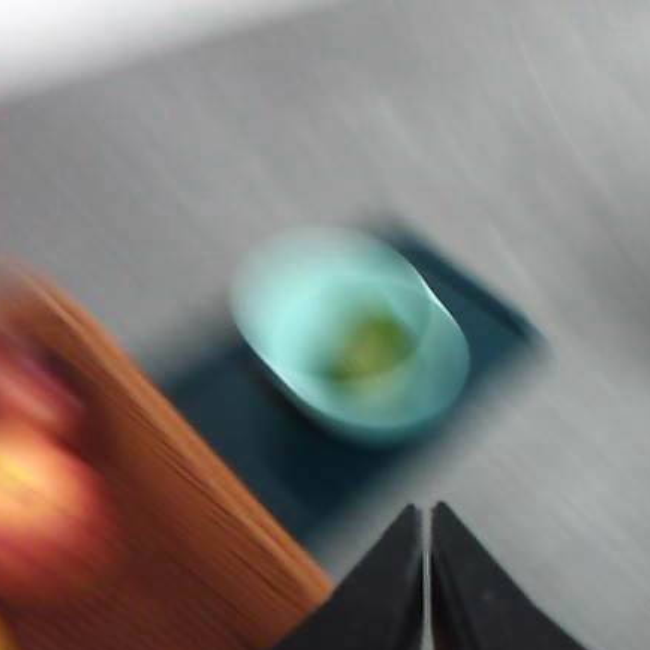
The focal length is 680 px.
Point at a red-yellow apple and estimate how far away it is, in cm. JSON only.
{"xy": [29, 524], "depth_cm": 31.0}
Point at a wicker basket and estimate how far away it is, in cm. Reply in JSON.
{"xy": [214, 583], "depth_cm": 35.2}
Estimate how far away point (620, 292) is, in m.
0.561
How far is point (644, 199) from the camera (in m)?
0.652
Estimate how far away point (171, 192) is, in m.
0.576
